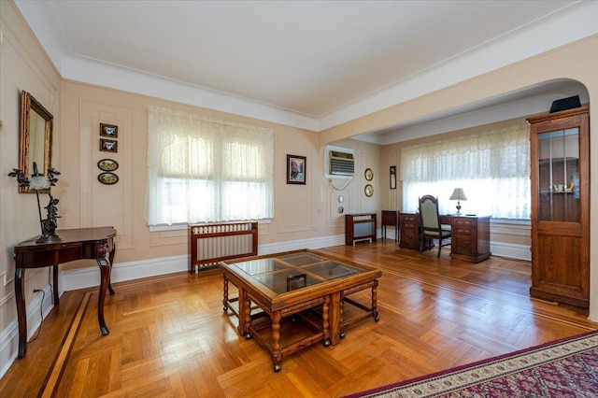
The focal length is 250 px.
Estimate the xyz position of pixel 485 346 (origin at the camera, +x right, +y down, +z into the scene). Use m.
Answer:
(1.43, 1.13, 1.89)

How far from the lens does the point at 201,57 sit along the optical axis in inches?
120

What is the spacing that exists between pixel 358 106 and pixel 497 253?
3848mm

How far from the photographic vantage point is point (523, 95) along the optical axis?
13.6ft

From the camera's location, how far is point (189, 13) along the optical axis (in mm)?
2328

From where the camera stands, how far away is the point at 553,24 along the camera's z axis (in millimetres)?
2412

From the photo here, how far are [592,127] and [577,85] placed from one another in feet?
7.48

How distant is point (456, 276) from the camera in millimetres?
3559

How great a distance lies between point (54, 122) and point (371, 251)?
17.2 ft

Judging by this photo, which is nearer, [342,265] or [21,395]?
[21,395]

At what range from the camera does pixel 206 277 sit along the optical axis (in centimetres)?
359

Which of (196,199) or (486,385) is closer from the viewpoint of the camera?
(486,385)

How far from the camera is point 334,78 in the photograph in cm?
359

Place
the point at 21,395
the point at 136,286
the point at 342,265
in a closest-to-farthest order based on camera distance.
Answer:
1. the point at 21,395
2. the point at 342,265
3. the point at 136,286

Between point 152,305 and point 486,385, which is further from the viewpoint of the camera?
point 152,305

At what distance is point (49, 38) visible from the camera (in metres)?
2.56

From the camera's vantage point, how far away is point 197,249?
12.1ft

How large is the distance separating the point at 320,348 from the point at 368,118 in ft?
11.9

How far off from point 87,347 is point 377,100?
4586mm

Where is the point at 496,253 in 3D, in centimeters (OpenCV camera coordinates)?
(379, 105, 471)

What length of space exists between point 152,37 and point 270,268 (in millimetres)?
2780

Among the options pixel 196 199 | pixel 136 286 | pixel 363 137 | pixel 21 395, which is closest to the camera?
pixel 21 395

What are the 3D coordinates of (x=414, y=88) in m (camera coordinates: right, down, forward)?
(1.68, -1.61, 3.57)
